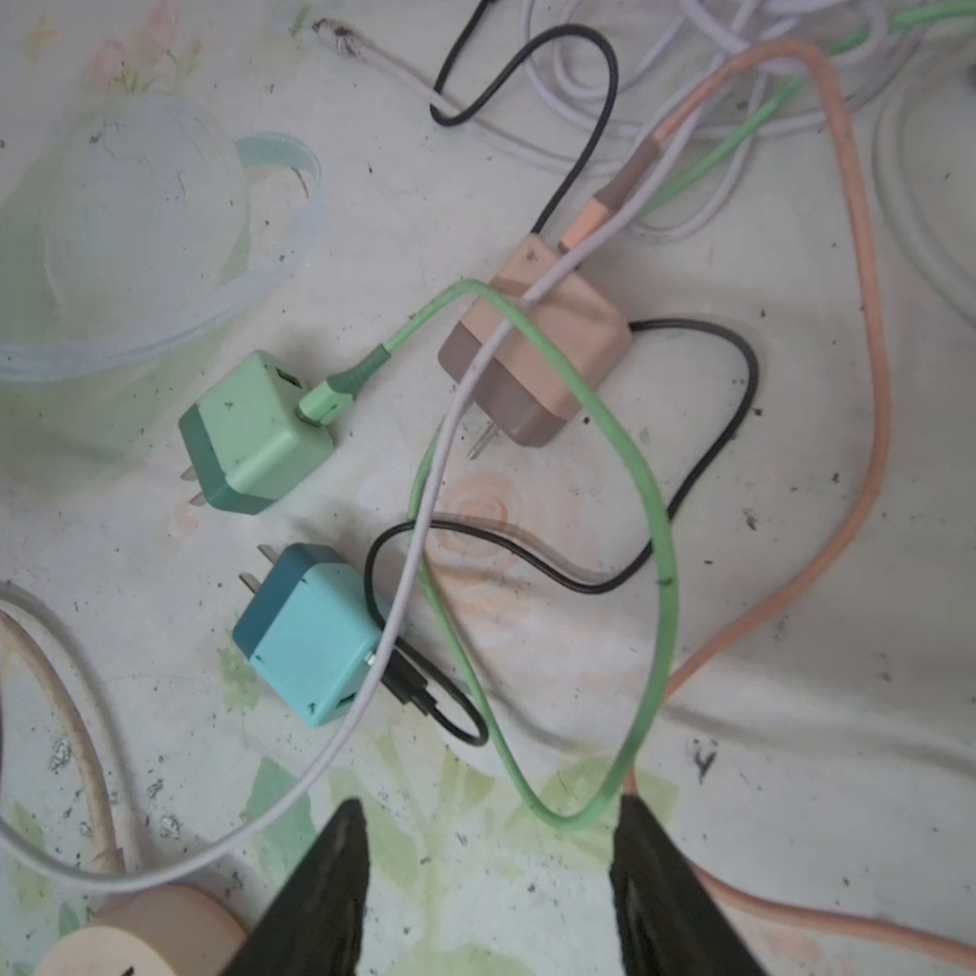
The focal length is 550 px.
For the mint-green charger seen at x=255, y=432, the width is 0.049 m.
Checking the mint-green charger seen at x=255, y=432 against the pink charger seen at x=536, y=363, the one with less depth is the pink charger.
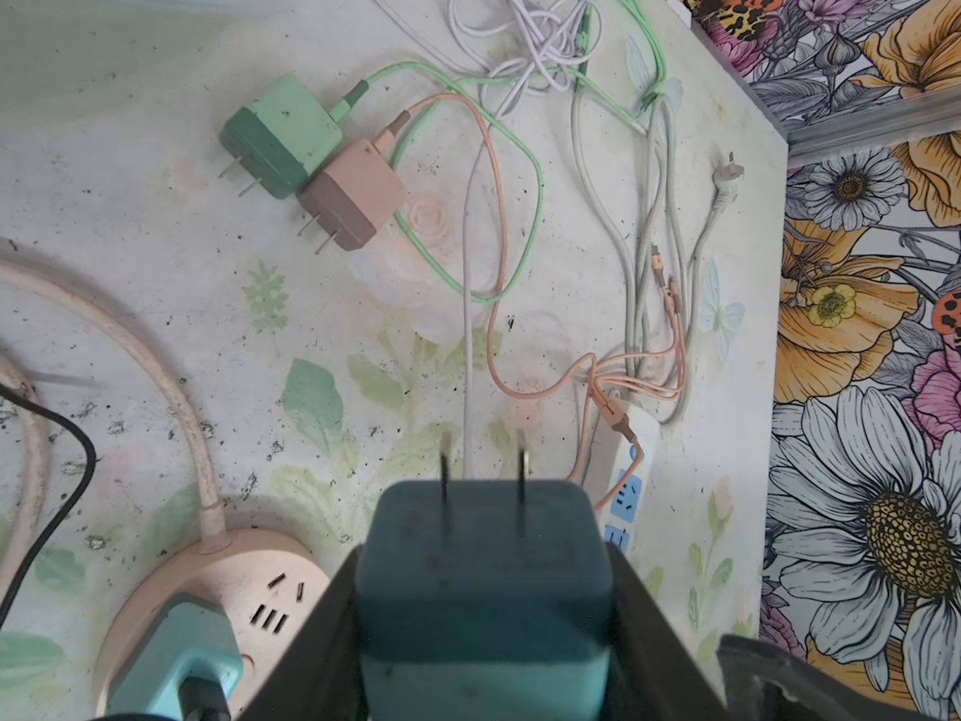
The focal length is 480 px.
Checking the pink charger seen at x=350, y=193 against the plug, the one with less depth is the plug.
